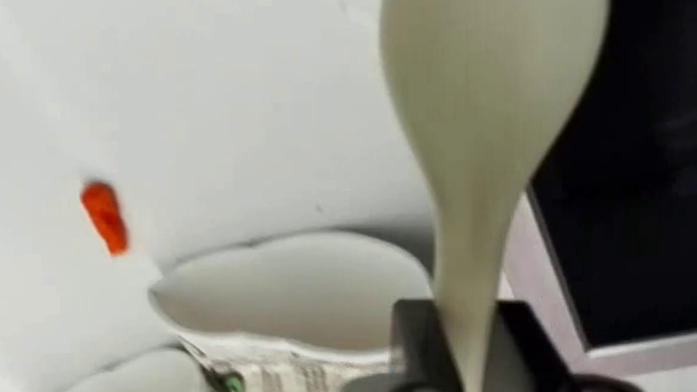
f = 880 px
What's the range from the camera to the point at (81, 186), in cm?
31.5 cm
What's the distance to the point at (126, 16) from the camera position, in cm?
26.8 cm
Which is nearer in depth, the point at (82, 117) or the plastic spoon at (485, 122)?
the plastic spoon at (485, 122)
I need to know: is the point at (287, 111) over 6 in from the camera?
yep
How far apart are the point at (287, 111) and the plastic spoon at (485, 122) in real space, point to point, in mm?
137 mm
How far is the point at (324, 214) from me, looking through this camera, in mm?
311 mm
